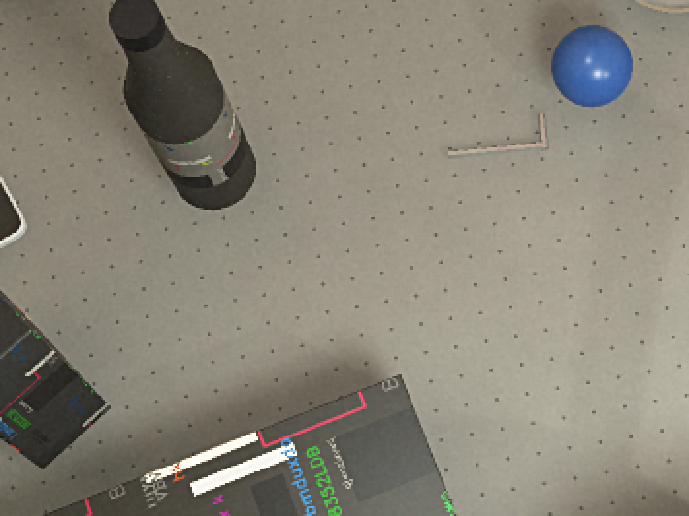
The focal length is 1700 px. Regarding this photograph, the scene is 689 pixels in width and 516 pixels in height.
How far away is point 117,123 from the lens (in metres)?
1.231

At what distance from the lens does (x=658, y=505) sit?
3.563ft

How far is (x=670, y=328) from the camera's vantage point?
44.29 inches

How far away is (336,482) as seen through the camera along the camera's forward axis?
106.3 cm
